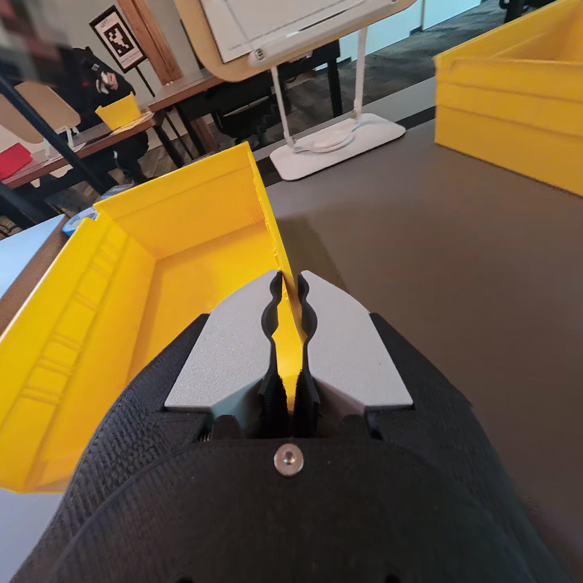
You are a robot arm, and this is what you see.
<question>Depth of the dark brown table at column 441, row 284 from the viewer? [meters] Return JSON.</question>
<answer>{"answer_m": 0.222}</answer>
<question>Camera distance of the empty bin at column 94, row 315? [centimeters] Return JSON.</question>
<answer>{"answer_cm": 24.6}</answer>
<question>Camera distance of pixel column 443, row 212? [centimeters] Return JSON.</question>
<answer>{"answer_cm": 27.7}</answer>
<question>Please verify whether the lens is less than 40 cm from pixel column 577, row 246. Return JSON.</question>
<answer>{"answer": true}</answer>
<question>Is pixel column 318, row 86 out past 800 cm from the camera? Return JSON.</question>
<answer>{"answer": false}</answer>
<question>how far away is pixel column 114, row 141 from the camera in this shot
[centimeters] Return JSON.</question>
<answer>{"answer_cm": 132.7}</answer>
